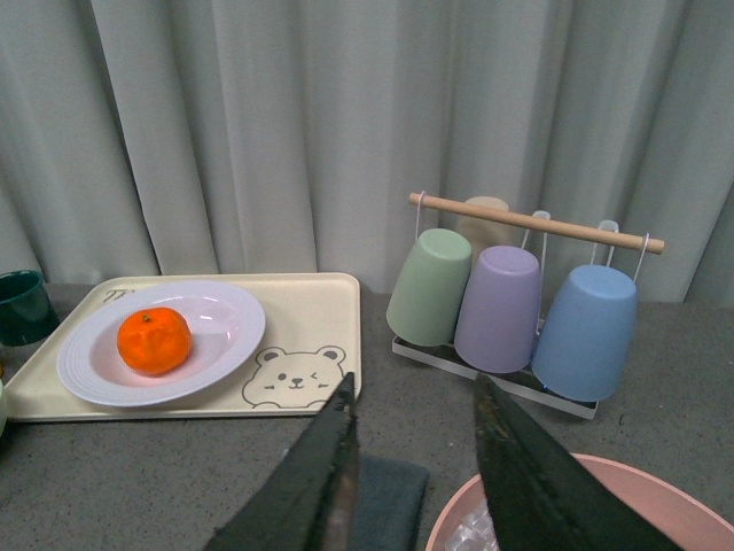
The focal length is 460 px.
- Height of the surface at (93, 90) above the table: 28.1 cm
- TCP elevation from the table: 27.9 cm
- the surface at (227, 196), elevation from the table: 14.3 cm
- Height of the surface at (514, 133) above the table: 23.4 cm
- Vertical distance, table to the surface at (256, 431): 0.0 cm
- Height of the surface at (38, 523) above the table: 0.0 cm
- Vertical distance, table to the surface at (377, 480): 2.1 cm
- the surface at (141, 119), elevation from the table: 25.2 cm
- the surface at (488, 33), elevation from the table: 34.0 cm
